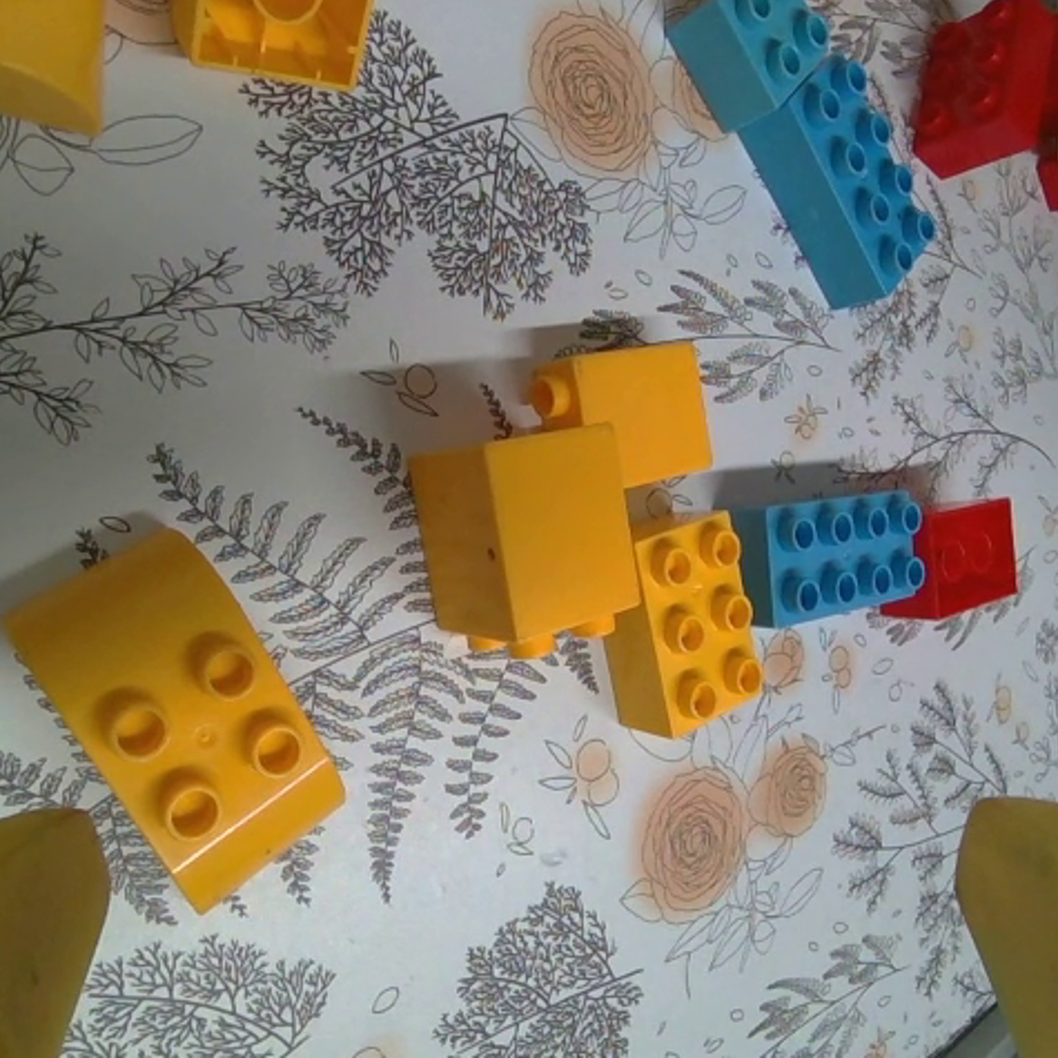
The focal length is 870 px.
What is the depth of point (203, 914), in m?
0.15
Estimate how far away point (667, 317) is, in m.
0.23
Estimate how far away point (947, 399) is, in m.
0.30
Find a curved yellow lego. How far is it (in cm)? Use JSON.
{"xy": [3, 50], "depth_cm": 12.8}
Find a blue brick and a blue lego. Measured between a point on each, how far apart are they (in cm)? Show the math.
Blue brick: pixel (834, 179), depth: about 23.8 cm
Blue lego: pixel (749, 43), depth: about 21.9 cm
Gap across the image: about 3.9 cm
Depth gap = 23.8 - 21.9 = 1.9 cm
Straight-line distance = sqrt(gap across the image^2 + depth gap^2) = sqrt(3.9^2 + 1.9^2) = 4.3 cm
